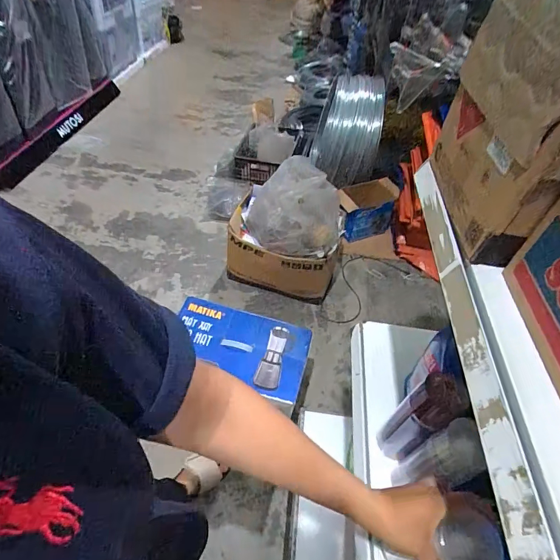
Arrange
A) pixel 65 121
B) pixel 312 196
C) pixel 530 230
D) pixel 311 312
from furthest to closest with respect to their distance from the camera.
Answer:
pixel 65 121 > pixel 311 312 > pixel 312 196 > pixel 530 230

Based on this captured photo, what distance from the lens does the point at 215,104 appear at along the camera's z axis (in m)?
2.650

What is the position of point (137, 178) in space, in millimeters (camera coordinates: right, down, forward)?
(-774, -549, 2015)

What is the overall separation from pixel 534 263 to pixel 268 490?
1045mm

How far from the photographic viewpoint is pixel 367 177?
2.171m

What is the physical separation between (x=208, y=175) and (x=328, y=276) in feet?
3.320

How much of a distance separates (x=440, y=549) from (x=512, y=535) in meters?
0.200

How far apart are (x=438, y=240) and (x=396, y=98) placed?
1.571 m

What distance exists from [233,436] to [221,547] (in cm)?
93.3

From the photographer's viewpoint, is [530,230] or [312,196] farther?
[312,196]

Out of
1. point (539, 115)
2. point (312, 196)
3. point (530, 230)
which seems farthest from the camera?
point (312, 196)

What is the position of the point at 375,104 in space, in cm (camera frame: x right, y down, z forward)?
(46.4, -85.5, 180.9)

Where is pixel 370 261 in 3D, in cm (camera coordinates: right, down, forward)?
(44.6, -9.2, 183.4)

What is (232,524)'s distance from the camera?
3.534ft

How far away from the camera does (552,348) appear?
0.301 m

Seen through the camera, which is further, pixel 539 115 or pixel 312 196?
pixel 312 196

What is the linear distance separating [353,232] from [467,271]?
58.37 inches

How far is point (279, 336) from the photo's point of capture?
112.1 cm

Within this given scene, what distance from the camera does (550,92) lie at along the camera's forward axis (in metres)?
0.287

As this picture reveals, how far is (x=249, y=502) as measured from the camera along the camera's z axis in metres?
1.102

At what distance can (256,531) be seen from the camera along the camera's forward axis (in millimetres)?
1075

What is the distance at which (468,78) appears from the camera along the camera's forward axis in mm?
421

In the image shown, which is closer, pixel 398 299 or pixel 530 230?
pixel 530 230
